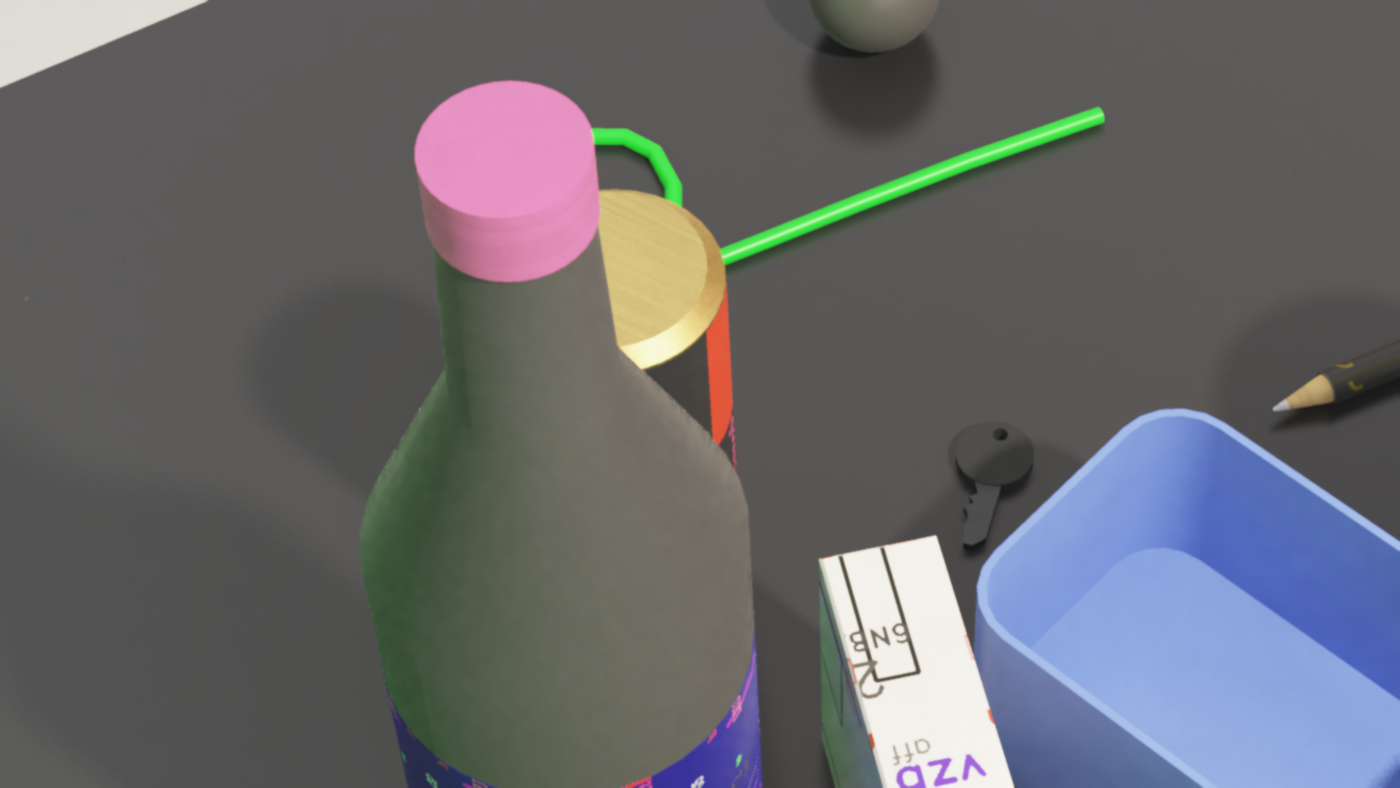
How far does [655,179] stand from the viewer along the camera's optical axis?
0.953 metres

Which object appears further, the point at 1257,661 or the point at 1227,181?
the point at 1227,181

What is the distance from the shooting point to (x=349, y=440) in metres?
0.904

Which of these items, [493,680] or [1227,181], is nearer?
[493,680]

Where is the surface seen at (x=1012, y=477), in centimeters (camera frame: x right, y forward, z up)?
(8.2, 88.4, -2.2)

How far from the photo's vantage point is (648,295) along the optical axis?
0.758 metres

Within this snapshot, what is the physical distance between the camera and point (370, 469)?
89.8 centimetres

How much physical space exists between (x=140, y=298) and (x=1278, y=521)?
1.049 feet

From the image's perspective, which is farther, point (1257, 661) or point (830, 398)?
point (830, 398)

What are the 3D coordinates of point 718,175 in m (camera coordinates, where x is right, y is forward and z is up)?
(0.005, 0.953, 0.061)

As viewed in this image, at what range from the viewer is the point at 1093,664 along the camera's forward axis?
0.850 metres

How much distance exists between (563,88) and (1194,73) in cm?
18.1

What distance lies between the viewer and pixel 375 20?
0.993m

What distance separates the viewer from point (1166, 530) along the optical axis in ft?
2.832

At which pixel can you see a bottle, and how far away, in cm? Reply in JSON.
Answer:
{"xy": [552, 500], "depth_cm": 61.4}

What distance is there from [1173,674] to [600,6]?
0.277 metres

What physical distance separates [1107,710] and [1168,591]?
0.306 ft

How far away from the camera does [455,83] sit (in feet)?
3.207
